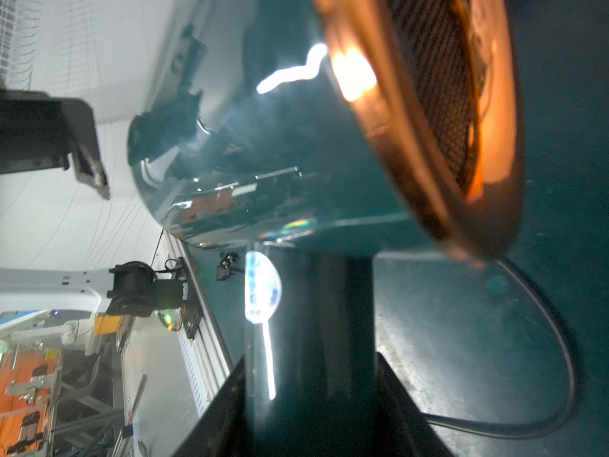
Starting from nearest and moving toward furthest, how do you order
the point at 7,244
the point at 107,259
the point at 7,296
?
the point at 7,296 → the point at 7,244 → the point at 107,259

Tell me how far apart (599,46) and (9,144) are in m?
0.436

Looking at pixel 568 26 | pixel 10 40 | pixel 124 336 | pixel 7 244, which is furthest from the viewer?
pixel 124 336

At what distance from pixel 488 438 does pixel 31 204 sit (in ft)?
3.033

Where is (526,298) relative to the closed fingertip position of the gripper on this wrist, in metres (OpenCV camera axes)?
(0.154, -0.003, 0.082)

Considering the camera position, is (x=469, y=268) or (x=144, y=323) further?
(x=144, y=323)

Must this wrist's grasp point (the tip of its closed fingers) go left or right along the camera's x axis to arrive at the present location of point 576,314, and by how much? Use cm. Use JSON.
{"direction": "right", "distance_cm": 17.0}

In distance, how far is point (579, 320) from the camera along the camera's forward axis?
6.29 inches

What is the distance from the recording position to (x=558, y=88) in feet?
0.595

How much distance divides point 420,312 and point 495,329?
0.055 m

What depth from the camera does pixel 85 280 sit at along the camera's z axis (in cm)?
45.9

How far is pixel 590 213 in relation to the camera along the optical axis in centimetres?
16.2

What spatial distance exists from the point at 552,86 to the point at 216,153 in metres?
0.252

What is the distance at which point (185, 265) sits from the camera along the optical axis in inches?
25.46

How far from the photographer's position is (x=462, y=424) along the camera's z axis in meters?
0.195

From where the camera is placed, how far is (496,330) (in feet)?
0.618

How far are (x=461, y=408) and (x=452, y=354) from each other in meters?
0.035

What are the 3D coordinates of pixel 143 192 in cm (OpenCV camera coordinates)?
(-5.7, -1.2, 9.1)

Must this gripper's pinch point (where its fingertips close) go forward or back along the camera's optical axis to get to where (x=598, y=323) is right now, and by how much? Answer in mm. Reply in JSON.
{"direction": "forward", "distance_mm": 58}

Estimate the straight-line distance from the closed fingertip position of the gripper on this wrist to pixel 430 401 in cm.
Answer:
17.7

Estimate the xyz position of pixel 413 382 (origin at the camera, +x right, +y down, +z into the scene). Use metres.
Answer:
(0.095, 0.124, 0.225)

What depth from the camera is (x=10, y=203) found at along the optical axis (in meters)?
0.605

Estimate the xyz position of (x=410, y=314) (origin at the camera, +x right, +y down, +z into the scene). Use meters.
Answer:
(0.097, 0.073, 0.235)

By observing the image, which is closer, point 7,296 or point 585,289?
point 585,289

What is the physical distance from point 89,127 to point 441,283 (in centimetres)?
33.8

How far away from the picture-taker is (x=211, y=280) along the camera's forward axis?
540 mm

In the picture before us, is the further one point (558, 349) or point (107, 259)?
point (107, 259)
